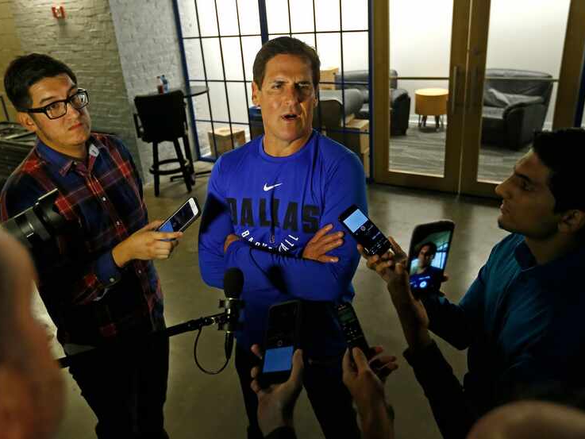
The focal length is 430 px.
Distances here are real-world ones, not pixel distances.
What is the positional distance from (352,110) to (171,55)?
2249mm

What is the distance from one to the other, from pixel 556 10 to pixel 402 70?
2035mm

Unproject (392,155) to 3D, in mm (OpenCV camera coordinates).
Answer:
(1249, -804, 5436)

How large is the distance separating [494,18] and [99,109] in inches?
198

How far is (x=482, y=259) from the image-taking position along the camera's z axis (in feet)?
10.4

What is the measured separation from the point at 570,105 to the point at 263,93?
3077 mm

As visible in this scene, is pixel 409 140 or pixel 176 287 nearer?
pixel 176 287

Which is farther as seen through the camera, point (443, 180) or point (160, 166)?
point (160, 166)

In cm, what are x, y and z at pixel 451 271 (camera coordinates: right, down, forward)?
(112, 37, 307)

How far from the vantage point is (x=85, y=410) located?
7.13ft

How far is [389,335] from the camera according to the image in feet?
8.33

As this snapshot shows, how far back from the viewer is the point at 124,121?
4.66 m

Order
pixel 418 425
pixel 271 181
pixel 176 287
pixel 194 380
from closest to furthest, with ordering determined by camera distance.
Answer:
pixel 271 181 → pixel 418 425 → pixel 194 380 → pixel 176 287

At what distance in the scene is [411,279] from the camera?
130 centimetres

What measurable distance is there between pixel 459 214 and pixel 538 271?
2924 mm

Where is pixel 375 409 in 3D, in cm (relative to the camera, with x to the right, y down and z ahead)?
(16, 37, 84)

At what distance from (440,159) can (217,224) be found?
169 inches

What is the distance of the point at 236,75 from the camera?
5147 mm

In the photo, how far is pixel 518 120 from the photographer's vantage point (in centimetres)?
508

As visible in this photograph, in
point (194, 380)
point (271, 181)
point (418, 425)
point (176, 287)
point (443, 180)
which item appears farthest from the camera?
point (443, 180)

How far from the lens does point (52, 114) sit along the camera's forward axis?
140 centimetres

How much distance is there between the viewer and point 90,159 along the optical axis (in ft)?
4.81

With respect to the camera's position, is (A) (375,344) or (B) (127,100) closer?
(A) (375,344)
